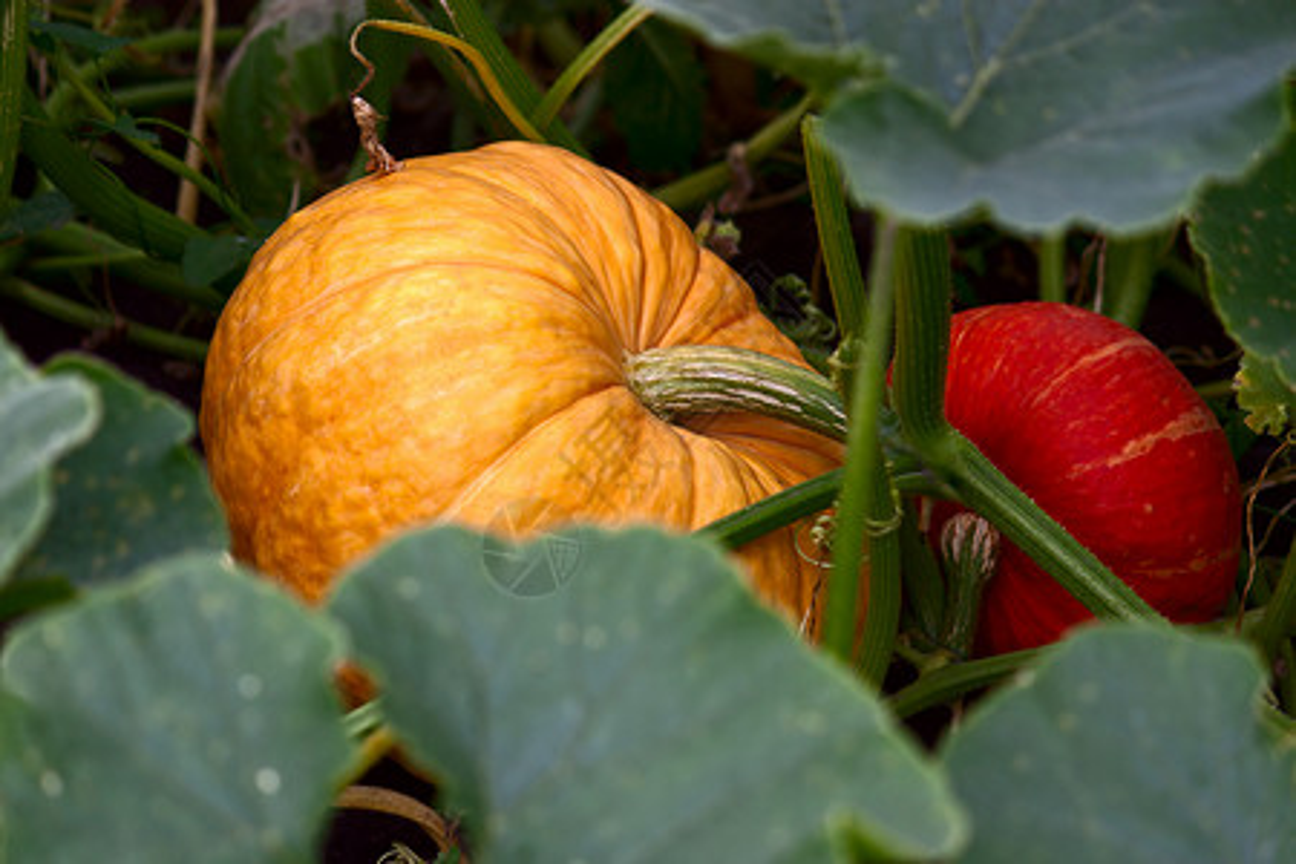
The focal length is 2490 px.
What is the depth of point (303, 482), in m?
1.244
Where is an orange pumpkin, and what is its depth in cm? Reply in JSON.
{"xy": [485, 370], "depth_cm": 123.8}
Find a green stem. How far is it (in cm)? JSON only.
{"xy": [865, 496], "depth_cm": 96.9}
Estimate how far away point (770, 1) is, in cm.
97.5
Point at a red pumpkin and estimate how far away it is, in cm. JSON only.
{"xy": [1095, 462], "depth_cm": 134.1}
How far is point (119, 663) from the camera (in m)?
0.851
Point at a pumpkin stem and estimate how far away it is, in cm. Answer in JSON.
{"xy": [732, 387], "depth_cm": 129.2}
